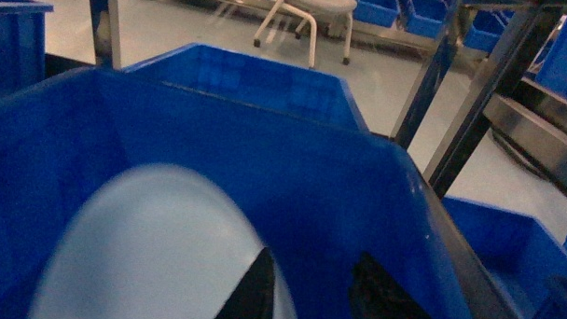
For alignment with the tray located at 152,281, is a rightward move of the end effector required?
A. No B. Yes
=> A. No
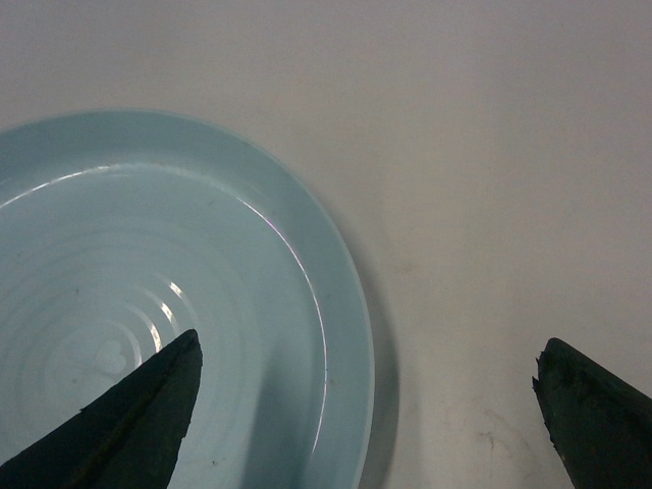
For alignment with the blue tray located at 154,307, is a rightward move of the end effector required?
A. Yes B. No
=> B. No
